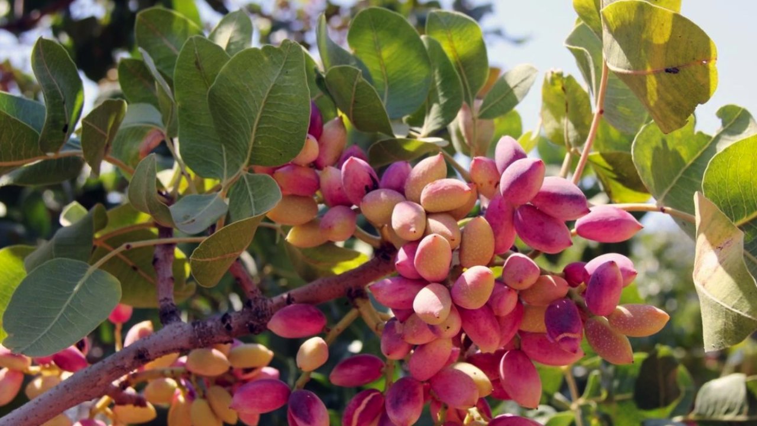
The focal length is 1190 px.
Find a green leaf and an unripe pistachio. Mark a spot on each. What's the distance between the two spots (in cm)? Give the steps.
Green leaf: at (197, 107), depth ≈ 44.7 cm
Unripe pistachio: at (607, 224), depth ≈ 41.4 cm
Difference in the image plane ≈ 15.4 cm
Depth difference = 44.7 - 41.4 = 3.3 cm
Straight-line distance = sqrt(difference in the image plane^2 + depth difference^2) = sqrt(15.4^2 + 3.3^2) = 15.7 cm
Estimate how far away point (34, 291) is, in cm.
41.9
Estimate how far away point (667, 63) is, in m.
0.394
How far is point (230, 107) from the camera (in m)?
0.427
